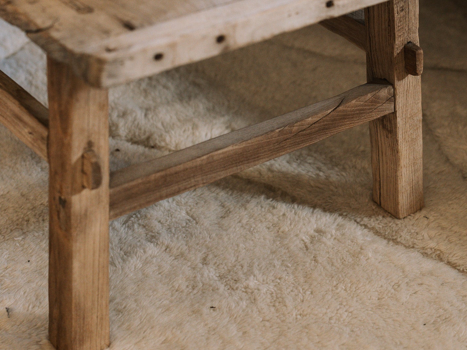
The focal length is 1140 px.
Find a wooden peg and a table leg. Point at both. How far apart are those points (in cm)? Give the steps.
Wooden peg: at (90, 170), depth ≈ 131.5 cm
Table leg: at (77, 215), depth ≈ 133.6 cm
Offset in the image plane ≈ 5.9 cm
Depth offset = 133.6 − 131.5 = 2.1 cm
Straight-line distance = √(offset in the image plane² + depth offset²) = √(5.9² + 2.1²) = 6.3 cm
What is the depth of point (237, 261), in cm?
156.5
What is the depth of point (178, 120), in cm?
186.6
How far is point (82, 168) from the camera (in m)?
1.323
